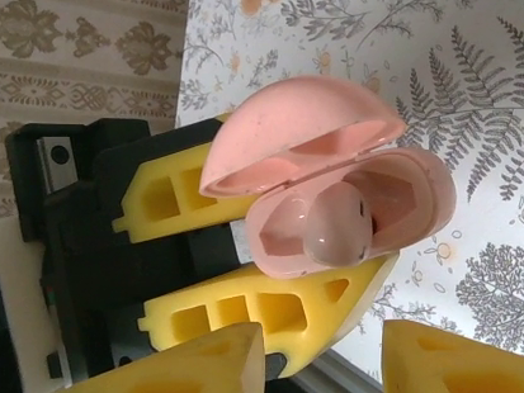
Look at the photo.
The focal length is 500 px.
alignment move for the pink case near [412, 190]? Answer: That's 0.7 inches to the right and 0.9 inches up.
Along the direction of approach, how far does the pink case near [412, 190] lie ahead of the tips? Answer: That'd be 0.7 inches.
